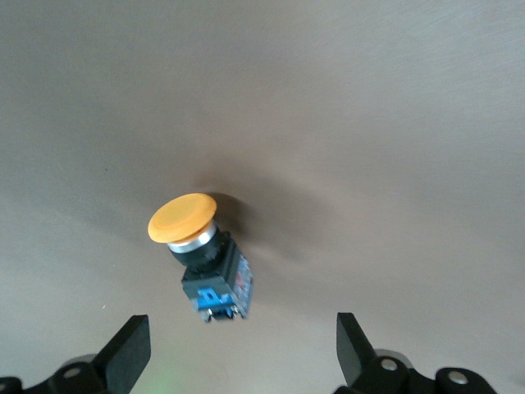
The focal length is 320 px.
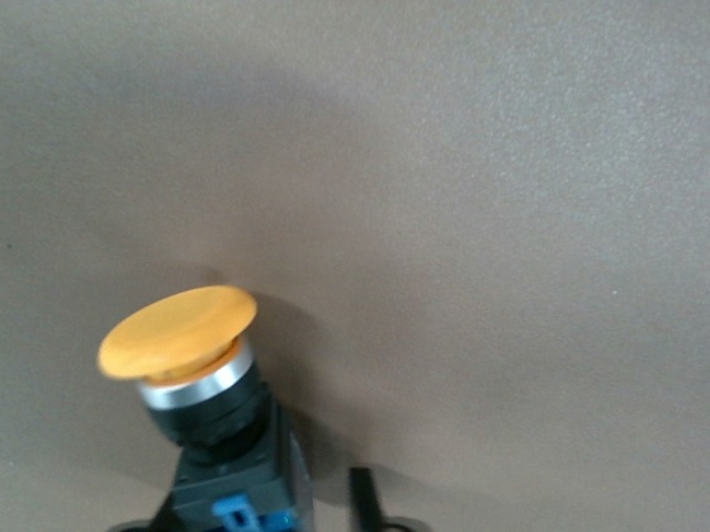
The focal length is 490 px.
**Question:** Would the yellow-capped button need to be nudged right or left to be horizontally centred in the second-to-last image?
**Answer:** right

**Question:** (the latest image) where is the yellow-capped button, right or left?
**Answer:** left

